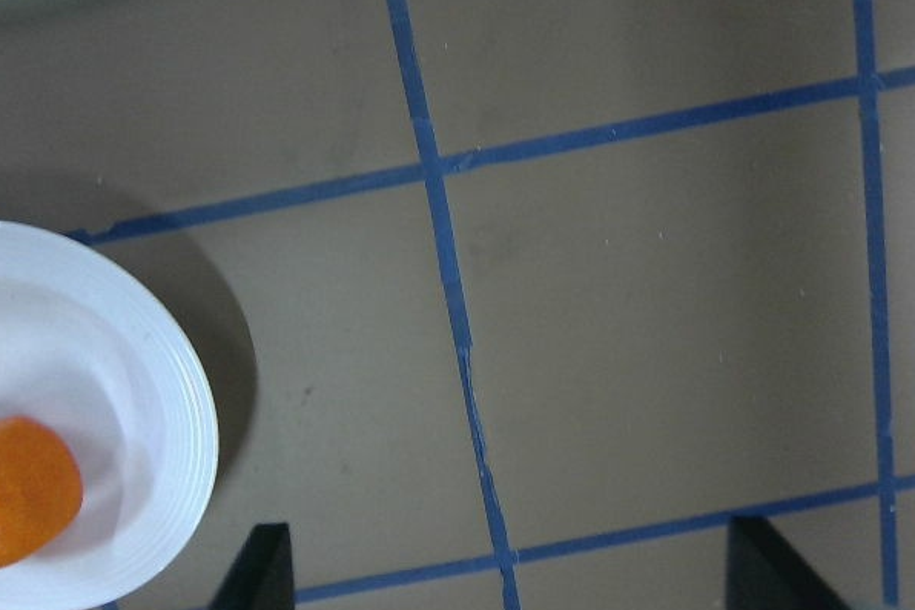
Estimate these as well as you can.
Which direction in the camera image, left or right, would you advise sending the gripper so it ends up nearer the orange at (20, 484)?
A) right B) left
B) left
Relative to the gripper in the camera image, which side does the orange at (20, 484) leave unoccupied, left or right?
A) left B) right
B) right
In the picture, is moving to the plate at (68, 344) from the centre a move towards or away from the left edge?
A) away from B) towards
B) towards
